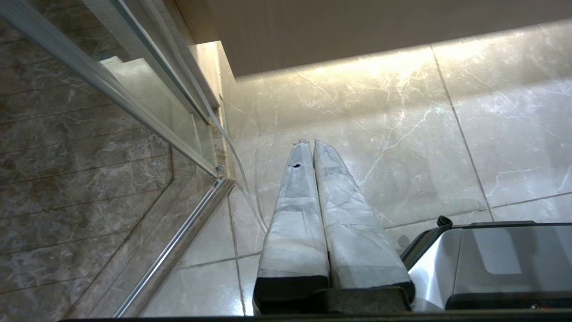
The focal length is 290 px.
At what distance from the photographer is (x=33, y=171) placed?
2.123 feet

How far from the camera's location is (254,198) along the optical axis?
0.657m

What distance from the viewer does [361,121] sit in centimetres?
69.9

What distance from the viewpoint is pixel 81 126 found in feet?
2.208

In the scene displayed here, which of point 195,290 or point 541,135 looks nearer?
point 195,290

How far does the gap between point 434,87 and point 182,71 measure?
59.2cm

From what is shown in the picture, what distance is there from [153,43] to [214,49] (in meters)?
0.350

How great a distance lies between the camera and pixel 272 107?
0.711 metres

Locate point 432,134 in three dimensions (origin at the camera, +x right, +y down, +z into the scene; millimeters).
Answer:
(347, -80, 688)

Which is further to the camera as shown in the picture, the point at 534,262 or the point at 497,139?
the point at 497,139

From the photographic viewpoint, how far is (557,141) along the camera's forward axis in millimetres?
678

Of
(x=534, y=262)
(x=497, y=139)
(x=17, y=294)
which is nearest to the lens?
(x=534, y=262)

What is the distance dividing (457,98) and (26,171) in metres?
1.026

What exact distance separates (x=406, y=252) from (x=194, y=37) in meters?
0.501

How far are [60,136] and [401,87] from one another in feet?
2.706

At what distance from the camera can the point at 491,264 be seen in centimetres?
39.2

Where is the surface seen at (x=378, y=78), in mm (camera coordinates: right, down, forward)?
(231, -227, 726)

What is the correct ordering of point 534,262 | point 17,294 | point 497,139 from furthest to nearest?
point 497,139
point 17,294
point 534,262

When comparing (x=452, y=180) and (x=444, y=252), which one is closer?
(x=444, y=252)

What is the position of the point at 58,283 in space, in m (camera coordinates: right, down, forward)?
(-0.462, 0.232, 0.582)

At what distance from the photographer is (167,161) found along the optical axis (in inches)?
25.68

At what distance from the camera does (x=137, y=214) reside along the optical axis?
2.000 ft

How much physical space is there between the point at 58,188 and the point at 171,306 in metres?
0.360
